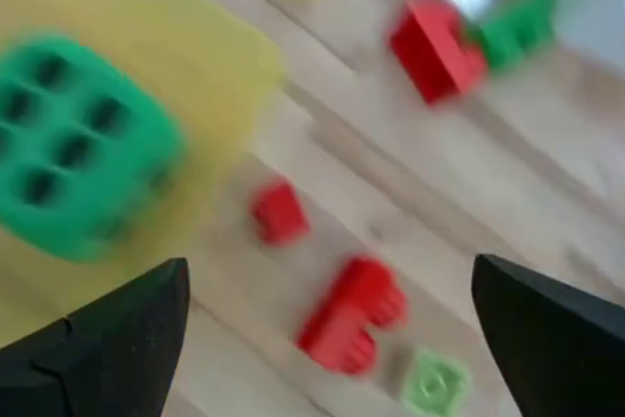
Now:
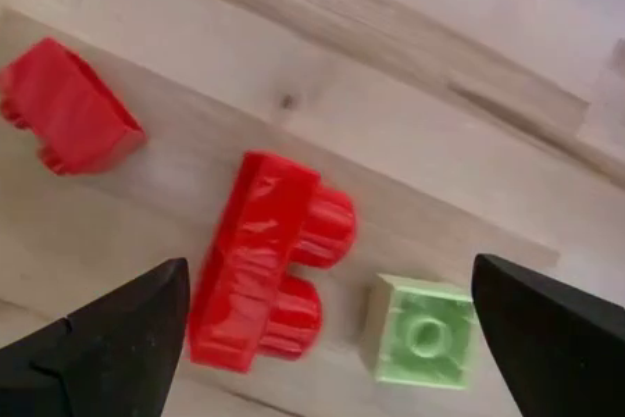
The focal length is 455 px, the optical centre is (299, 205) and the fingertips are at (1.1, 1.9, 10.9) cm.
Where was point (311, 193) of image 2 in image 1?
[385, 283]
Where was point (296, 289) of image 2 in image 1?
[365, 337]
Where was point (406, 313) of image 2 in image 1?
[422, 368]
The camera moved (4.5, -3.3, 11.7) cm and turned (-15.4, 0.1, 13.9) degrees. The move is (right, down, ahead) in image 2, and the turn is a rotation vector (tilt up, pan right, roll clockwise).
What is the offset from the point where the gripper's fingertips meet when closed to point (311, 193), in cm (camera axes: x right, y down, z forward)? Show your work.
Match in image 1: (385, 283)
Lens distortion: small
Without the rotation = (385, 283) rotated by (15.4, -0.1, -13.9) degrees = (385, 138)
Disparity in x = 385 - 311 = 74 px
Pixels from centre = 385 - 299 = 86 px
Depth = (focal length * move right - pixels from centre * move ahead) / disparity = (455 * 4.5 - 86 * 11.7) / 74 = (2047.5 - 1006.2) / 74 = 1041.3 / 74 = 14.1 cm
Right of the camera = (x - centre x) * depth / focal length = (311 - 299) * 14.1 / 455 = 0.4 cm
Down from the camera = (y - centre y) * depth / focal length = (193 - 205) * 14.1 / 455 = -0.4 cm
Offset = (right, down, depth) - fingertips = (0.4, -0.4, 14.1) - (1.1, 1.9, 10.9) = (-0.7, -2.3, 3.2) cm
Is that point where the fingertips would close? no
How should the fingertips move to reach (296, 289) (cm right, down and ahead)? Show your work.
Match in image 1: (365, 337)
Lens distortion: small
Without the rotation = (365, 337) rotated by (15.4, -0.1, -13.9) degrees = (376, 194)
Disparity in y = 194 - 289 = -95 px
Pixels from centre = 194 - 205 = -11 px
Depth = (focal length * move down - pixels from centre * move ahead) / disparity = (455 * (-3.3) - (-11) * 11.7) / (-95) = (-1501.5 - (-128.7)) / (-95) = -1372.8 / (-95) = 14.5 cm
Right of the camera = (x - centre x) * depth / focal length = (296 - 299) * 14.5 / 455 = -0.1 cm
Down from the camera = (y - centre y) * depth / focal length = (289 - 205) * 14.5 / 455 = 2.7 cm
Offset = (right, down, depth) - fingertips = (-0.1, 2.7, 14.5) - (1.1, 1.9, 10.9) = (-1.2, 0.8, 3.6) cm
Is that point where the fingertips would close? no
